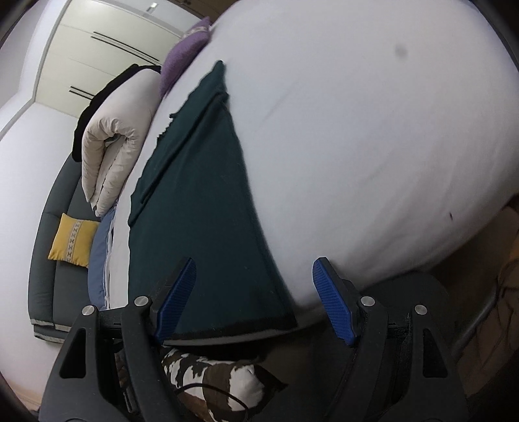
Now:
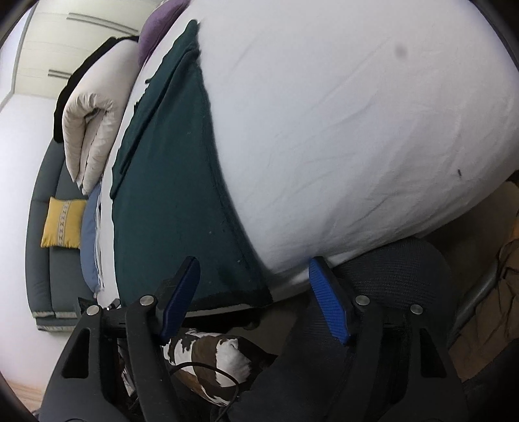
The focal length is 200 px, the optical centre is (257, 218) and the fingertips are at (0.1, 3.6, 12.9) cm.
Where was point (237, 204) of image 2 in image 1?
[272, 245]
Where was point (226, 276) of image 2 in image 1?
[257, 303]
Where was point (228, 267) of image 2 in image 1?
[260, 295]
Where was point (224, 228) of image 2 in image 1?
[259, 263]
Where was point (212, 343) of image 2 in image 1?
[226, 370]
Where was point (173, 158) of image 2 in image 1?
[204, 196]
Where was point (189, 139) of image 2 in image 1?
[222, 181]
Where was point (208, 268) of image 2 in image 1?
[238, 298]
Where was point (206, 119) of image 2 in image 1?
[240, 166]
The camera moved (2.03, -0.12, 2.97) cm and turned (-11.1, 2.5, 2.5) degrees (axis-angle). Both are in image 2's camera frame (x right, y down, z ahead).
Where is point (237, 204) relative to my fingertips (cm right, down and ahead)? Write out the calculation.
Same point in image 1: (272, 245)
Lens distortion: small
With the camera's turn undone = (272, 245) rotated by (11.1, -2.5, -2.5) degrees = (263, 206)
Parallax in x = 263 − 237 = 26 px
Pixels from centre = 263 − 257 = 6 px
Depth = (focal length × move right − pixels from centre × move ahead) ÷ parallax = (200 × 2.03 − 6 × 2.97) ÷ 26 = (406 − 17.82) ÷ 26 = 388.18 ÷ 26 = 14.9 cm
Right of the camera = (x − centre x) × depth ÷ focal length = (237 − 257) × 14.9 ÷ 200 = -1.5 cm
Down from the camera = (y − centre y) × depth ÷ focal length = (204 − 218) × 14.9 ÷ 200 = -1.0 cm
Offset = (right, down, depth) − fingertips = (-1.5, -1.0, 14.9) − (0.1, 3.6, 12.9) = (-1.6, -4.6, 2.0) cm
Between the fingers? no
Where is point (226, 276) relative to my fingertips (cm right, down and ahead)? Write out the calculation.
Same point in image 1: (257, 303)
Lens distortion: too large to triangulate
Depth ≈ 15.0 cm
Right of the camera ≈ -2.4 cm
Down from the camera ≈ 4.5 cm
Offset = (right, down, depth) − fingertips = (-2.4, 4.5, 15.0) − (0.1, 3.6, 12.9) = (-2.5, 0.9, 2.1) cm
Between the fingers? no
